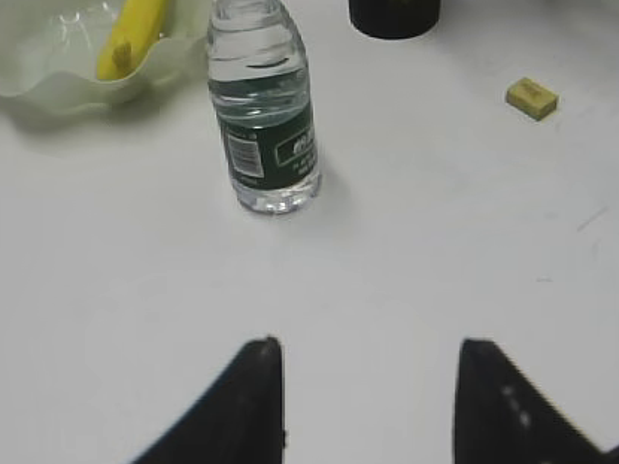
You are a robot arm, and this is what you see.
Turning the picture a quarter turn counterclockwise, is the bottle at (258, 84) then above or below the yellow-tan eraser block at (527, 96)?
Answer: below
Turning the camera which way, left or right, would fail to move the yellow-tan eraser block at (527, 96) toward the centre of the frame?
Answer: left
Would packing the bottle at (258, 84) away shrink the tally of items left of the gripper in the camera's view?
Answer: yes
